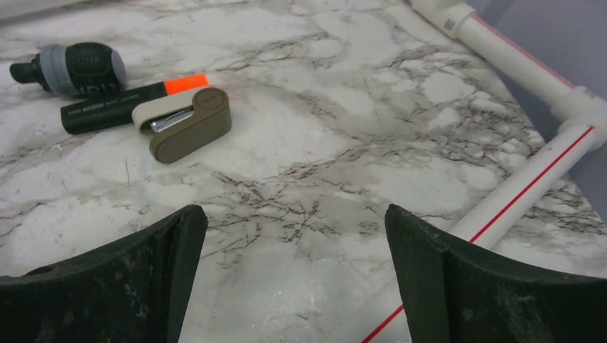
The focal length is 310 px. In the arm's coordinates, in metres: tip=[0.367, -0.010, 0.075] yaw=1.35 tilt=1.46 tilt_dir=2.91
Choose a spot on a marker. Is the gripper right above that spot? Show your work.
Marker: pixel (118, 107)
Where the gripper would land: (287, 254)
Gap right in the picture ≈ -0.127 m
Gap up in the picture ≈ 0.096 m
Picture right, in the arm's axes = (cos(yaw), sin(yaw)) = (cos(1.35), sin(1.35)) = (0.219, 0.976)
Picture up, in the arm's axes = (-sin(yaw), cos(yaw)) = (-0.976, 0.219)
Move = gap right × picture right + gap up × picture up = -0.127 × (0.219, 0.976) + 0.096 × (-0.976, 0.219) = (-0.122, -0.103) m
New position = tip + move = (0.367, -0.010) + (-0.122, -0.103) = (0.245, -0.113) m
Distance to move = √((-0.122)² + (-0.103)²) = 0.160 m
Lined up (within 0.02 m)? 0.160 ≥ 0.02, so no
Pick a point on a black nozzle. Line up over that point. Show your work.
Black nozzle: pixel (79, 68)
Where the gripper would land: (287, 254)
Gap right in the picture ≈ -0.153 m
Gap up in the picture ≈ 0.114 m
Picture right, in the arm's axes = (cos(yaw), sin(yaw)) = (cos(1.35), sin(1.35)) = (0.219, 0.976)
Picture up, in the arm's axes = (-sin(yaw), cos(yaw)) = (-0.976, 0.219)
Move = gap right × picture right + gap up × picture up = -0.153 × (0.219, 0.976) + 0.114 × (-0.976, 0.219) = (-0.145, -0.124) m
New position = tip + move = (0.367, -0.010) + (-0.145, -0.124) = (0.222, -0.134) m
Distance to move = √((-0.145)² + (-0.124)²) = 0.191 m
Already lined up (within 0.02 m)? 0.191 ≥ 0.02, so no
